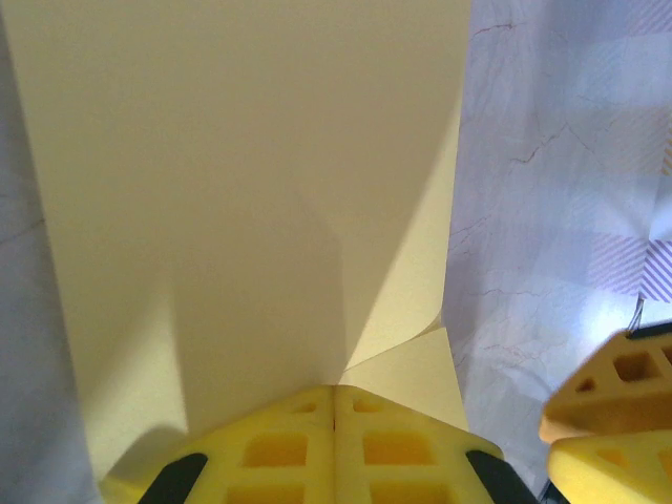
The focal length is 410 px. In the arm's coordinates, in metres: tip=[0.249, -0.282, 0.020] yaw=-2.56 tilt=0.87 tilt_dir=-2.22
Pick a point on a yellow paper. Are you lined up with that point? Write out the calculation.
Yellow paper: pixel (244, 158)
Where the gripper would land, going straight down: (322, 403)
Gap right in the picture ≈ -0.019 m
Gap up in the picture ≈ 0.055 m
Picture right, in the arm's axes = (cos(yaw), sin(yaw)) = (cos(-2.56), sin(-2.56)) = (-0.836, -0.549)
Picture up, in the arm's axes = (-sin(yaw), cos(yaw)) = (0.549, -0.836)
Move = gap right × picture right + gap up × picture up = -0.019 × (-0.836, -0.549) + 0.055 × (0.549, -0.836) = (0.046, -0.036) m
Goal = tip + move = (0.249, -0.282) + (0.046, -0.036) = (0.295, -0.318) m
Length of the move = √(0.046² + (-0.036)²) = 0.058 m
Lined up (within 0.02 m)? 0.058 ≥ 0.02, so no
